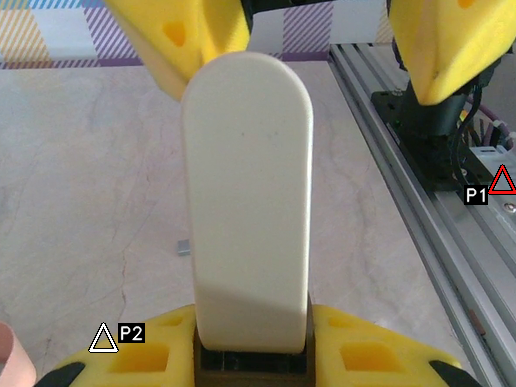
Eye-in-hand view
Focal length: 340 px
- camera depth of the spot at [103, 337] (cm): 23.0
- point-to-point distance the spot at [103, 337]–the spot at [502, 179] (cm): 39.6
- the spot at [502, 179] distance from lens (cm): 35.2
